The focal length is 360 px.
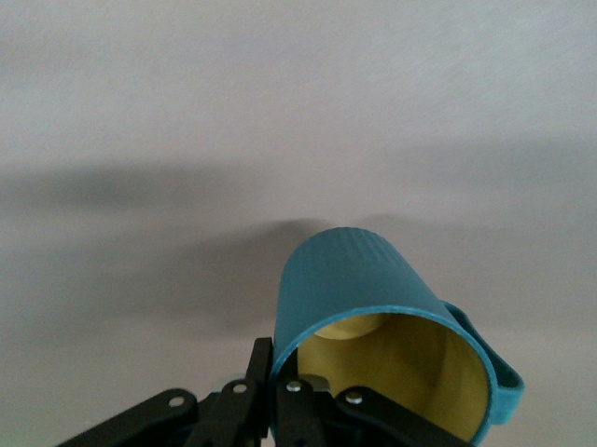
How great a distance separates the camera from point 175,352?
297 mm

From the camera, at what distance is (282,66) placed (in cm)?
23.5

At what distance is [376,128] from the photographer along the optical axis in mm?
247

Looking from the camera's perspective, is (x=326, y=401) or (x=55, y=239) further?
(x=55, y=239)

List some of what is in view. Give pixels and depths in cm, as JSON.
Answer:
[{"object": "teal cup", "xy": [359, 279], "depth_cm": 13.9}]

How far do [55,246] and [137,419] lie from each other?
22.4cm

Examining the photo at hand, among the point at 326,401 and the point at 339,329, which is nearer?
the point at 326,401

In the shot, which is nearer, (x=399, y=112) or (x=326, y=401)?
(x=326, y=401)

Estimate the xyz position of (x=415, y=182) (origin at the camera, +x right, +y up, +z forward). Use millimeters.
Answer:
(82, 31, 258)

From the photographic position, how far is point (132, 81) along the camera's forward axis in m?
0.237

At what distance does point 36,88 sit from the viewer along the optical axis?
0.782 feet

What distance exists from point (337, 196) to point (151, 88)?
14.6 centimetres

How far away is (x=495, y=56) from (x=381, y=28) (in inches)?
3.07

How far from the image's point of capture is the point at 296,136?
249 millimetres

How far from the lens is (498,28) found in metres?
0.229

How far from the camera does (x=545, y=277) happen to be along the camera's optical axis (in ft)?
0.916

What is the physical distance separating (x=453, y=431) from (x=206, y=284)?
7.69 inches

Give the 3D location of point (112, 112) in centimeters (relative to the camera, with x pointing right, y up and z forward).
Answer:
(-12.8, 7.7, 24.3)
